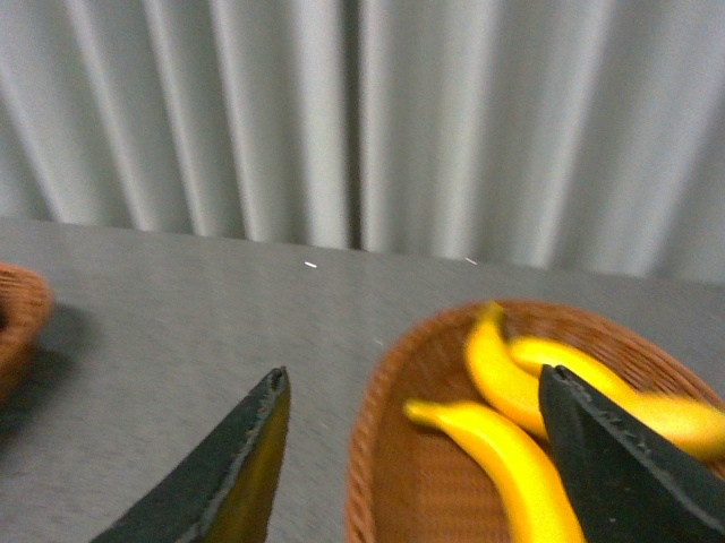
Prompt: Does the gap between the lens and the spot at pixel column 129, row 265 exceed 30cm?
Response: Yep.

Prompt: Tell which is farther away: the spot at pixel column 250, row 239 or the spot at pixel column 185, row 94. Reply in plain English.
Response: I'd go with the spot at pixel column 250, row 239.

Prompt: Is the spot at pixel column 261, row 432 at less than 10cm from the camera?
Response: Yep.

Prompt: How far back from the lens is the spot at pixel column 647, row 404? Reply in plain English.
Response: Roughly 30.1cm from the viewpoint.

